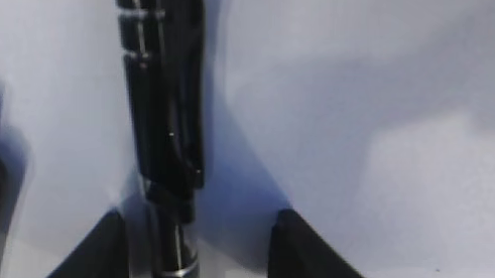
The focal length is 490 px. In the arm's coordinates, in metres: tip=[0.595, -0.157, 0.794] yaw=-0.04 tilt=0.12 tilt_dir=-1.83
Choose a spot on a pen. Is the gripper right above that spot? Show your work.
Pen: at (167, 132)
Where the gripper would land: (194, 226)
Error right in the picture ≈ -0.005 m
Error up in the picture ≈ 0.032 m
Picture right, in the arm's axes = (cos(yaw), sin(yaw)) = (cos(-0.04), sin(-0.04)) = (0.999, -0.040)
Picture up, in the arm's axes = (-sin(yaw), cos(yaw)) = (0.040, 0.999)
Move = error right × picture right + error up × picture up = -0.005 × (0.999, -0.040) + 0.032 × (0.040, 0.999) = (-0.004, 0.032) m
Goal = tip + move = (0.595, -0.157) + (-0.004, 0.032) = (0.591, -0.125) m
Distance to move = √((-0.004)² + 0.032²) = 0.032 m
Lined up (within 0.02 m)? 0.032 ≥ 0.02, so no
